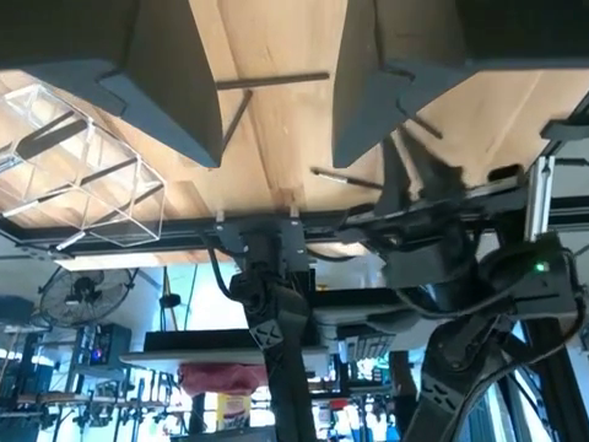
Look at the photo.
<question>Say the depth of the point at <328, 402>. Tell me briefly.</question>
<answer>About 330.9 cm from the camera.</answer>
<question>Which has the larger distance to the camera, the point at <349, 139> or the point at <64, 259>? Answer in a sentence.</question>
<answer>The point at <64, 259> is more distant.</answer>
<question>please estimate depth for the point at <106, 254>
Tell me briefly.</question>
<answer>Maybe 68.0 cm.</answer>
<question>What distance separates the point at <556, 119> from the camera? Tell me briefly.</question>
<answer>Looks like 40.8 cm.</answer>
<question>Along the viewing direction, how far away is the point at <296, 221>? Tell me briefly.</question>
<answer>56.1 cm or so.</answer>
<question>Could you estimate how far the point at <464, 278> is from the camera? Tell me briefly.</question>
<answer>34.1 cm, roughly.</answer>
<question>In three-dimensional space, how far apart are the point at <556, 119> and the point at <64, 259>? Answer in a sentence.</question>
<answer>I get 75.1 cm.</answer>
